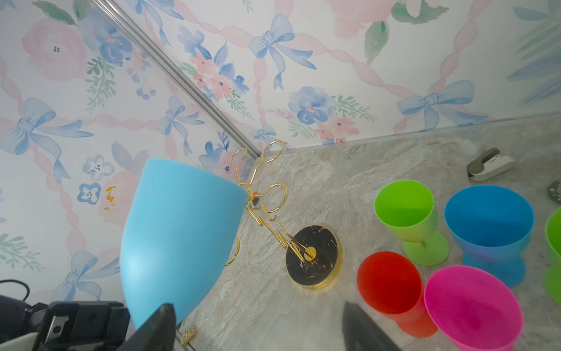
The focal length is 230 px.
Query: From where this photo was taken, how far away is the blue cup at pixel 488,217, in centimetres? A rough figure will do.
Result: 36
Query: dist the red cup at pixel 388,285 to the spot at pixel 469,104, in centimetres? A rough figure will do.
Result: 43
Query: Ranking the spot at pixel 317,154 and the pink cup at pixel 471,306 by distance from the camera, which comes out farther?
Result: spot at pixel 317,154
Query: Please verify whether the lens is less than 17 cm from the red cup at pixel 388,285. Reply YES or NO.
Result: NO
